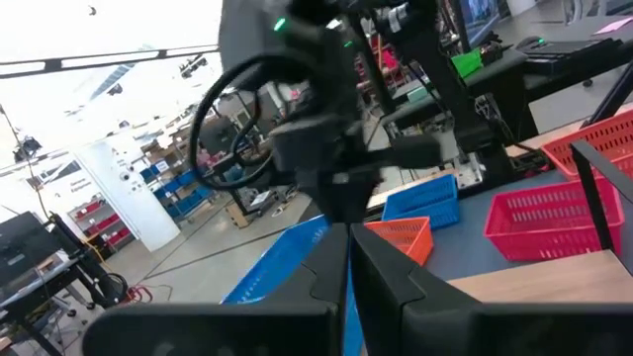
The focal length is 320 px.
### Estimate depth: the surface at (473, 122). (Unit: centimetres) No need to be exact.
Maybe 60 centimetres.

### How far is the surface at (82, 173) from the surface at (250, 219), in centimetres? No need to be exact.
I get 228 centimetres.

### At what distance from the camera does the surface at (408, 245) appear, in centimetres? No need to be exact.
I'd estimate 62 centimetres.

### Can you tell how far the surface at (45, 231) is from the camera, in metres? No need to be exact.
Around 2.55 metres.

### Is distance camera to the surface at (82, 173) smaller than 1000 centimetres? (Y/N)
Y

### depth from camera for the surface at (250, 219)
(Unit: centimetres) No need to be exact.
It's about 436 centimetres away.

